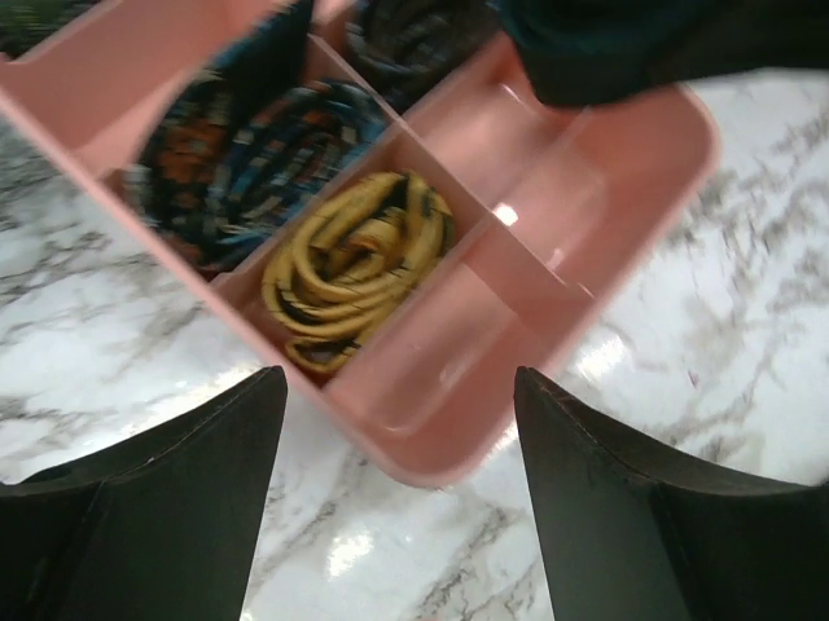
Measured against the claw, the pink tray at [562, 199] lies right.
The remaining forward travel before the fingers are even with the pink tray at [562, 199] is 0.18 metres.
